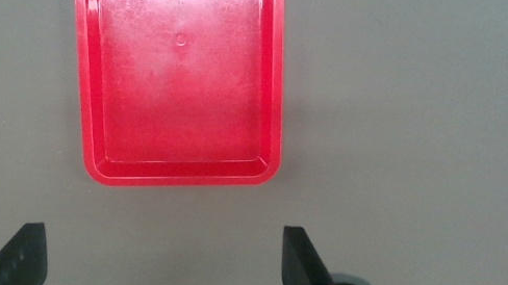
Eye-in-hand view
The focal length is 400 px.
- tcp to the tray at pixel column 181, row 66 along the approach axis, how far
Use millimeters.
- Estimated 395 millimeters.
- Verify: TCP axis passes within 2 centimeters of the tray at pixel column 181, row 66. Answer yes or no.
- No
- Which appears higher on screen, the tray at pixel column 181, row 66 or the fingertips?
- In the image, the tray at pixel column 181, row 66 appears higher than the fingertips.
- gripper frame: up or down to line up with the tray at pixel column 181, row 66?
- Move the gripper up.
